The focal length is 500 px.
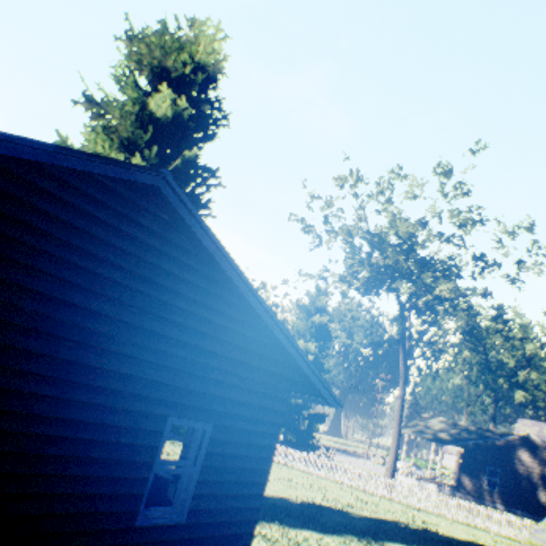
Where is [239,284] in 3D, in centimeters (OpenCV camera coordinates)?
(-52, 18, 845)

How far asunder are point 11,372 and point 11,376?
6 cm

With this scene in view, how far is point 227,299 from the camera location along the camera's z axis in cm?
900

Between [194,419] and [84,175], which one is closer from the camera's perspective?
[84,175]

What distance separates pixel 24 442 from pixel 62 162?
11.0 feet

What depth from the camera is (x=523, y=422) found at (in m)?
75.6

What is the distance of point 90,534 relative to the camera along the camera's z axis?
23.6ft

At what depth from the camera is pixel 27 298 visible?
20.8ft

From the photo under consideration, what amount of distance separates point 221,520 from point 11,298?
18.2ft

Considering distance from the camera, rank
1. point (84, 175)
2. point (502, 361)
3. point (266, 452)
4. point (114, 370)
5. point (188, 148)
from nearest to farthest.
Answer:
point (84, 175) < point (114, 370) < point (266, 452) < point (188, 148) < point (502, 361)

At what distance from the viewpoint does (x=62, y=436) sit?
679cm

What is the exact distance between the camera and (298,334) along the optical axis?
48.1m

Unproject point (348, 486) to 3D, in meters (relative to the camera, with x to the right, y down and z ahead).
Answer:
(5.37, 14.99, 34.99)

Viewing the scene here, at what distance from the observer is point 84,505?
7092 mm

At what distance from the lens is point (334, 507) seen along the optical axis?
25.5 metres

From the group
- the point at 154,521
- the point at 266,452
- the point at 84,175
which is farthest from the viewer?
the point at 266,452

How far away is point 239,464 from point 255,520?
1.38 m

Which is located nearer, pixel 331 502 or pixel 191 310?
pixel 191 310

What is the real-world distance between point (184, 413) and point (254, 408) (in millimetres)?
1765

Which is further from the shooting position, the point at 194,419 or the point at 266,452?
the point at 266,452

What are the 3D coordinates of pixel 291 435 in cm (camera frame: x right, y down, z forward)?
(178, 1420, 4428)

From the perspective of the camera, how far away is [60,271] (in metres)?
6.63

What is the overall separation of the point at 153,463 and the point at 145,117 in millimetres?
16607
